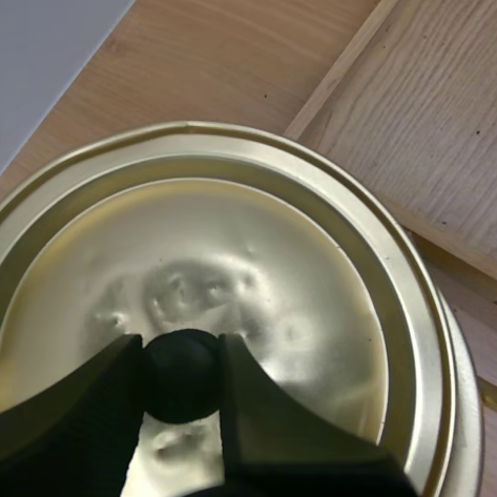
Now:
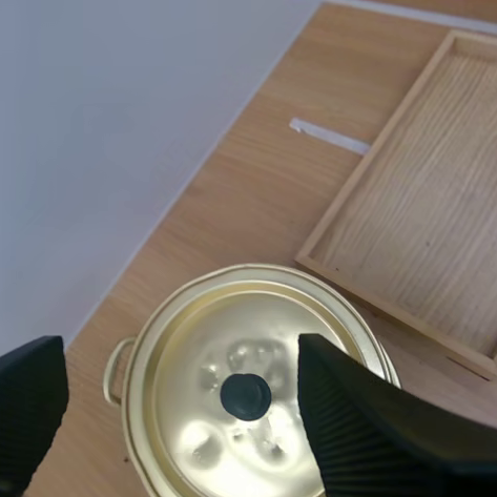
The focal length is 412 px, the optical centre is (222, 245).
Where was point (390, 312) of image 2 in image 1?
[423, 232]
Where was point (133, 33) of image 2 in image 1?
out of view
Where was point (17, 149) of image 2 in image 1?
out of view
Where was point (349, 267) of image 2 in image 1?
[354, 163]
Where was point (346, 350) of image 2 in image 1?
[370, 290]
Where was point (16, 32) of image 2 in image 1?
out of view
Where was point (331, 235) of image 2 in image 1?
[328, 114]
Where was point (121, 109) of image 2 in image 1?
out of view
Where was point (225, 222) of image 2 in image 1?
[164, 93]
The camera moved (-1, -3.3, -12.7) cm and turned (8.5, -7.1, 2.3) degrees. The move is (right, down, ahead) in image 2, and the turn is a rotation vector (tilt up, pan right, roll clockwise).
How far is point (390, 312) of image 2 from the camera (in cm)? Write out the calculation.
Same point in image 1: (423, 232)
Lens distortion: small
Without the rotation = (423, 232) rotated by (-8.5, 7.1, -2.3) degrees = (492, 285)
Disparity in x = 492 - 390 = 102 px
Pixels from centre = 492 - 222 = 270 px
Depth = (focal length * move right - pixels from centre * move ahead) / disparity = (412 * (-1) - 270 * (-12.7)) / 102 = (-412 - (-3429)) / 102 = 3017 / 102 = 29.6 cm
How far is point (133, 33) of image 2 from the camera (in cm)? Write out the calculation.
Same point in image 1: out of view, so can't triangulate
Depth by eye ~ 29.1 cm
